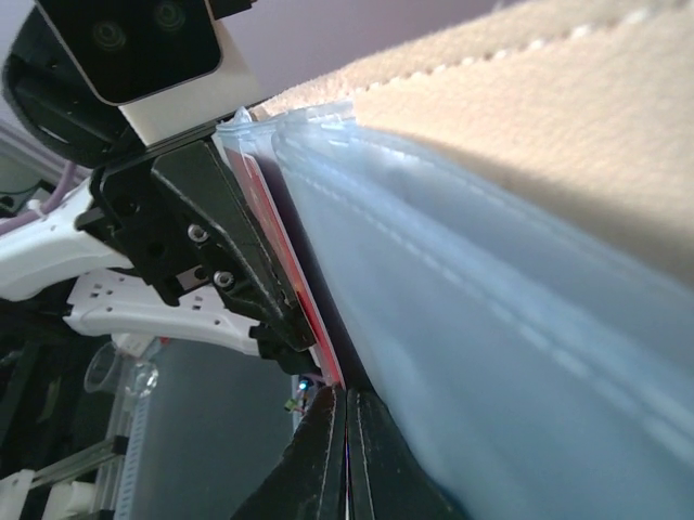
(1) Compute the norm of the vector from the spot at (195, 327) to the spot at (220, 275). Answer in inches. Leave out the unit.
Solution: 11.6
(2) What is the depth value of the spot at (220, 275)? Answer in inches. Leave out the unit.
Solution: 6.2
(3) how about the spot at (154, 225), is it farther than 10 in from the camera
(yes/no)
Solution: No
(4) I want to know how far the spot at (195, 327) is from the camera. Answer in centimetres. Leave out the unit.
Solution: 42.5
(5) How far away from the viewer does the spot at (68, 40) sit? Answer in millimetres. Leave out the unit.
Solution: 118
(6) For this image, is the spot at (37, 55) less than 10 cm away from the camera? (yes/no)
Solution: No
